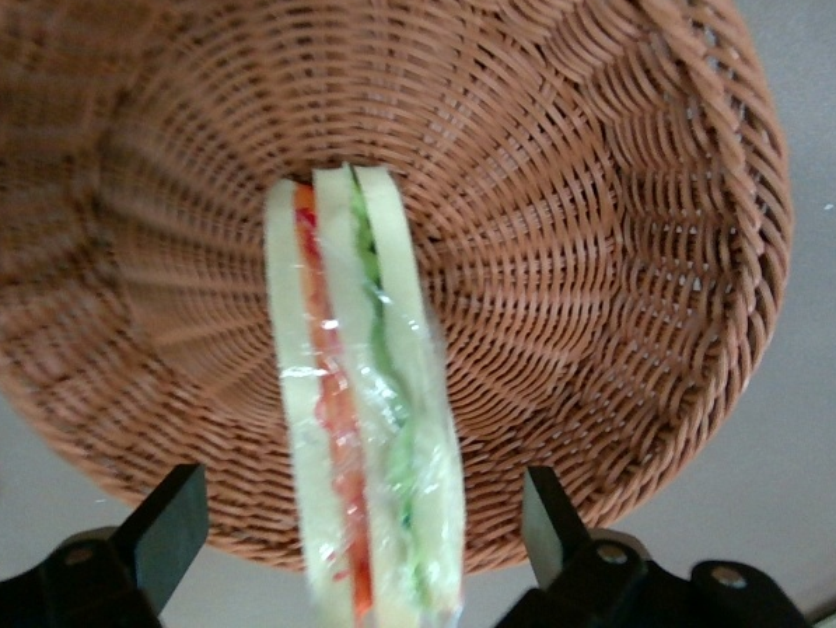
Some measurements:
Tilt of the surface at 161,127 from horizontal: 2 deg
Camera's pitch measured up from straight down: 32 deg
